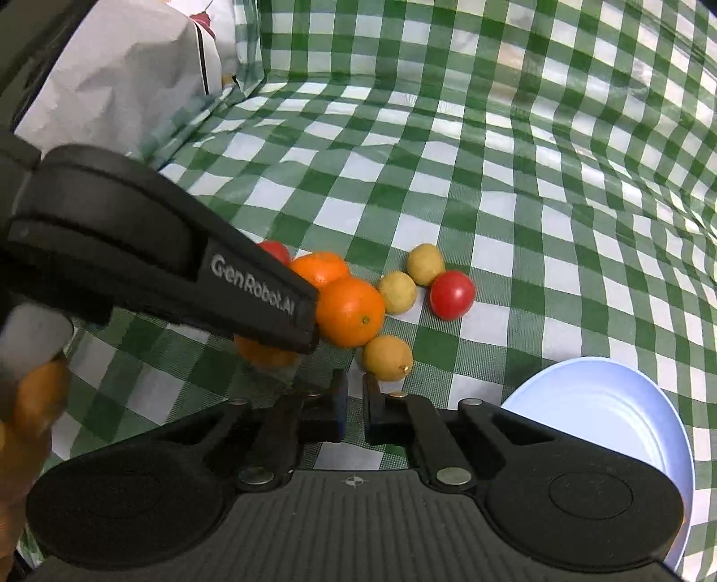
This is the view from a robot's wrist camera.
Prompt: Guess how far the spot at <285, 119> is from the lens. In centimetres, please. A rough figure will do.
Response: 33 cm

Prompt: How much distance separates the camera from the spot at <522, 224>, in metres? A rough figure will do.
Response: 0.25 m

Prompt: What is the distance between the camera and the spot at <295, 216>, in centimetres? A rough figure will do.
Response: 25 cm

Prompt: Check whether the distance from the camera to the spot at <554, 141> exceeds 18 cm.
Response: Yes

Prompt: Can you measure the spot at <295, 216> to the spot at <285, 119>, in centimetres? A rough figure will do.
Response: 16 cm

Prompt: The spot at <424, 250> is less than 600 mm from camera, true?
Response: Yes

